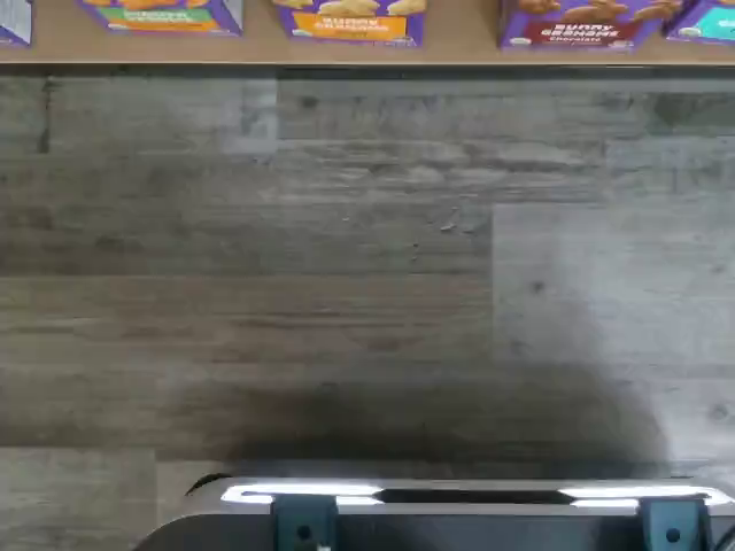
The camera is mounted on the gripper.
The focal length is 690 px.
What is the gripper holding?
No object is visible in the gripper's grasp.
The bottom shelf located at (458, 53) — depth?
72.4cm
Does the purple box located at (581, 22) sit beyond the 150cm mark from the camera? Write 1 for yes and 0 for no.
0
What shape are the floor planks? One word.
Rectangular
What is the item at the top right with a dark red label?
Box of chocolate bunny grahams
Find the distance between the surface at (152, 491) and the camera.
80.1cm
